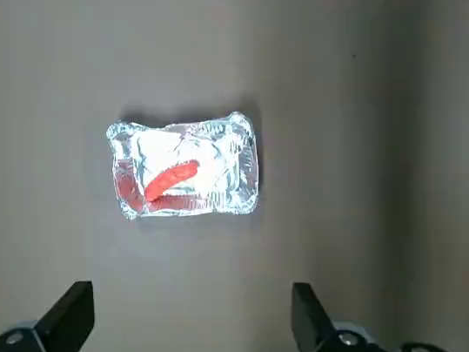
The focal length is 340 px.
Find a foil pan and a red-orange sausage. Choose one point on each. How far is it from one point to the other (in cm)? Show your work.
Foil pan: pixel (220, 145), depth ≈ 54.3 cm
Red-orange sausage: pixel (181, 172), depth ≈ 55.1 cm
Offset across the image ≈ 7.8 cm
Depth offset = 55.1 - 54.3 = 0.8 cm
Total distance = √(offset across the image² + depth offset²) = √(7.8² + 0.8²) = 7.8 cm
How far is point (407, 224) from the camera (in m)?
0.572
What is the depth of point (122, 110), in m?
0.548
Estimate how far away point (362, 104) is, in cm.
53.8
